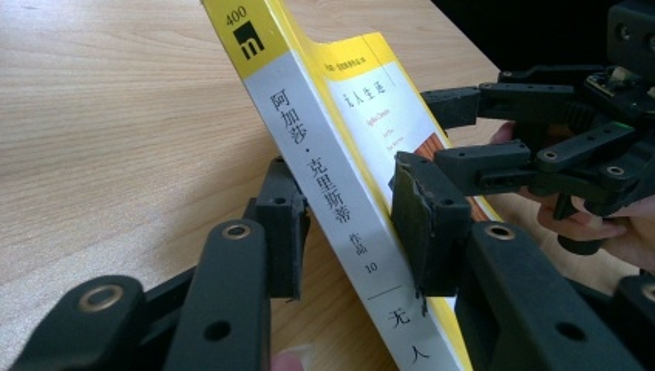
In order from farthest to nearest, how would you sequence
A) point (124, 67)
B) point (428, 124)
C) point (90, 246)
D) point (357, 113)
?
point (428, 124) → point (124, 67) → point (357, 113) → point (90, 246)

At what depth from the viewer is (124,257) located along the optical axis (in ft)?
0.384

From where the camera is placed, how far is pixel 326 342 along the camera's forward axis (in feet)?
0.444

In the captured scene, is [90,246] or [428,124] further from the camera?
[428,124]

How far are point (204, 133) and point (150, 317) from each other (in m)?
0.118

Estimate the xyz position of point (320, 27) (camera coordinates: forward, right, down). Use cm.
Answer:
(27.7, -0.6, -13.2)

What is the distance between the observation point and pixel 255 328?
4.9 cm

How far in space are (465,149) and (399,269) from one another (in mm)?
91

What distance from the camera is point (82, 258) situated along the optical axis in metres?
0.111

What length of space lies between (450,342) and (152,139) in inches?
5.48

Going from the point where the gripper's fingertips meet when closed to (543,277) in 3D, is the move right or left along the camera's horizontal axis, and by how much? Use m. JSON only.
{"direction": "right", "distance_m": 0.027}

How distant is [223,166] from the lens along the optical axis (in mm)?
157

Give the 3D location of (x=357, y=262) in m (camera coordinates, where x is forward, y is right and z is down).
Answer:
(0.088, 0.008, 0.020)

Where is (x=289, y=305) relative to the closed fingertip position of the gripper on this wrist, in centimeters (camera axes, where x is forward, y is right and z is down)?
(2.5, -2.5, 4.7)

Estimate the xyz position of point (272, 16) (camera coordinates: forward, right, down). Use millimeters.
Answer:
(86, -14, -44)

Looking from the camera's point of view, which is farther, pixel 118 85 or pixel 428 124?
pixel 428 124

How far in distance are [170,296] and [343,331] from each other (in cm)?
9.5

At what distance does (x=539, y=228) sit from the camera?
26.5cm

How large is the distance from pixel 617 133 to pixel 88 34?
9.94 inches

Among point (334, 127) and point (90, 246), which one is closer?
point (334, 127)

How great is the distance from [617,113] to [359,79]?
0.129 metres

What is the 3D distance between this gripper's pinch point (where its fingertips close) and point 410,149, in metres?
0.064

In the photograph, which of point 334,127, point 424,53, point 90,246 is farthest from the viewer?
point 424,53

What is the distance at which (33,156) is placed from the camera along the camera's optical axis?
0.121 metres

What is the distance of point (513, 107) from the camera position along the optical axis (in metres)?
0.198

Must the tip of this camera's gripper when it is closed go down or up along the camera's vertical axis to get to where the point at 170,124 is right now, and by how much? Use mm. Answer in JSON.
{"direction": "up", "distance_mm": 31}

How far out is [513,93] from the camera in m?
0.194
